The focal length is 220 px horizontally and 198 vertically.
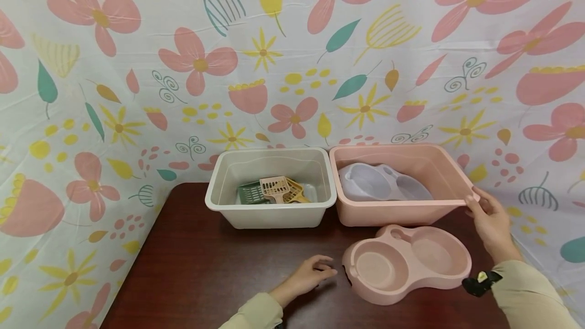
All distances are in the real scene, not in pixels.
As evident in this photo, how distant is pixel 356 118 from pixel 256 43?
31.1cm

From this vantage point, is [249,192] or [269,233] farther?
[249,192]

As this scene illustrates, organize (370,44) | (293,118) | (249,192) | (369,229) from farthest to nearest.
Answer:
(249,192)
(369,229)
(293,118)
(370,44)

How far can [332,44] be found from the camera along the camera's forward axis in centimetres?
41.1

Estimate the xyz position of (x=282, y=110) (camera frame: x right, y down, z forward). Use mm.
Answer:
(-4, -150, 544)

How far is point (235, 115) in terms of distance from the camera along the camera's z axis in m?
0.546

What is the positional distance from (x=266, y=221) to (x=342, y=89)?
0.423m

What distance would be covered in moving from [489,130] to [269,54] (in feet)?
1.950

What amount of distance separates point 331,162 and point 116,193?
53.9 cm

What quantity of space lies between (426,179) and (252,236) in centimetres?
57.2

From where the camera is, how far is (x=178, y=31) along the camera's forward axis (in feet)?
1.253

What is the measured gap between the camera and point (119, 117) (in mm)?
537

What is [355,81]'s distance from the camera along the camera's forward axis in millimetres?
470

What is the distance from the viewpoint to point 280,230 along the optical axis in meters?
0.661

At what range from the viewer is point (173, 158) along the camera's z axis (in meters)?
0.705

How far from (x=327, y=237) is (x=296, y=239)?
9.0 centimetres

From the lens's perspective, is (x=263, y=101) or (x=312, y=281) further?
(x=263, y=101)

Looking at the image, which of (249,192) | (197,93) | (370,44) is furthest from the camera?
(249,192)

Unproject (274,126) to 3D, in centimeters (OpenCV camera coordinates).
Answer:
(-2.7, -11.5, 59.1)

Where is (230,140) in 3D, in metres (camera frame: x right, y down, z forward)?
(-0.155, -0.078, 0.623)

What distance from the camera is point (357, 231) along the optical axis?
62.9cm

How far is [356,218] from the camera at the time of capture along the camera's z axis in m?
0.592

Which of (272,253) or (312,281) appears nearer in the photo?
(312,281)
